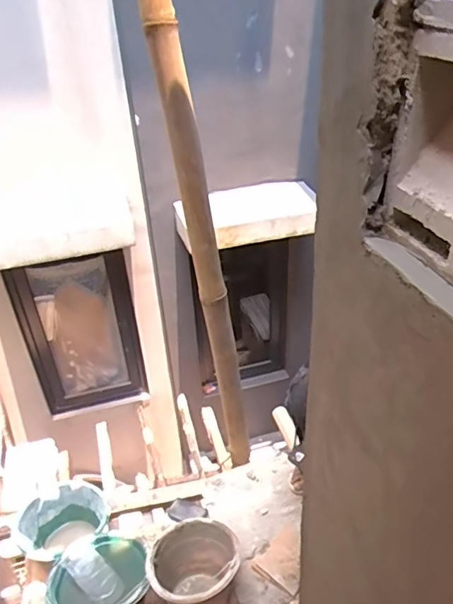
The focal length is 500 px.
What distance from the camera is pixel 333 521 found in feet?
2.65

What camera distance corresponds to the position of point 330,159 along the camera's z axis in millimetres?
552

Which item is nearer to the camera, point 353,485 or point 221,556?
point 353,485

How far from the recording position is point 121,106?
212.0 cm

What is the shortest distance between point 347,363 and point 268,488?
110.1cm

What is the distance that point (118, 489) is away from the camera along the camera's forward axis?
1.65m

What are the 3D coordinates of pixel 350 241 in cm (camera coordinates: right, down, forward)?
(13.6, -6.6, 54.8)

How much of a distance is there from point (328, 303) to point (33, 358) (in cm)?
235.8

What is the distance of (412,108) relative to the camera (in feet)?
1.49

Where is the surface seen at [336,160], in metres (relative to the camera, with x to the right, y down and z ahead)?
(0.118, -0.153, 0.540)

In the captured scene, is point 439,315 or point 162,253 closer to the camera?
point 439,315

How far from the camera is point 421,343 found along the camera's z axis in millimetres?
464

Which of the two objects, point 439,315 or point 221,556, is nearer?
point 439,315

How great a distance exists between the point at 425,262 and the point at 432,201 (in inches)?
2.23

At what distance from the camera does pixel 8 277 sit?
86.56 inches

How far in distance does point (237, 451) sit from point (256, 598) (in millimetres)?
440

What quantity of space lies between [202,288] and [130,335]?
1.58m

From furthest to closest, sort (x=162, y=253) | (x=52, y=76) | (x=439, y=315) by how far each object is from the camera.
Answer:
(x=162, y=253)
(x=52, y=76)
(x=439, y=315)

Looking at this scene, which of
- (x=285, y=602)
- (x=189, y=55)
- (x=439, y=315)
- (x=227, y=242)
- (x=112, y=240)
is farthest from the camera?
(x=227, y=242)

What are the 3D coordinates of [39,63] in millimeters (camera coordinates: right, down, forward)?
(-606, -774, 1626)

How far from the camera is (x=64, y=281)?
8.747 feet

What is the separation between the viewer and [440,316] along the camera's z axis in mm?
426

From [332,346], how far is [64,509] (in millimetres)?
1208
